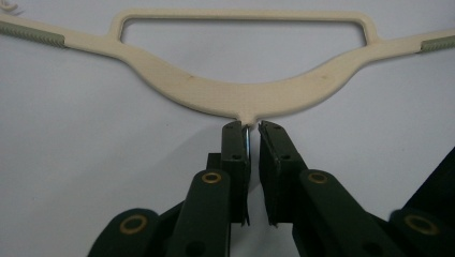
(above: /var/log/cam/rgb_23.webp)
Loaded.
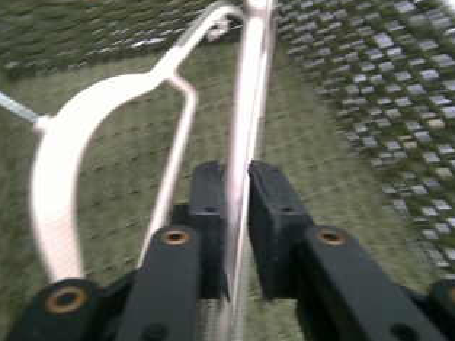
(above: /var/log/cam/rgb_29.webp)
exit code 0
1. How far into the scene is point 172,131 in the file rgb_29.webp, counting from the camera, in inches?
About 9.7 inches
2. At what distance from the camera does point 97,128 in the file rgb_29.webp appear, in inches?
About 9.4 inches
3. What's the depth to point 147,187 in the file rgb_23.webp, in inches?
About 4.1 inches
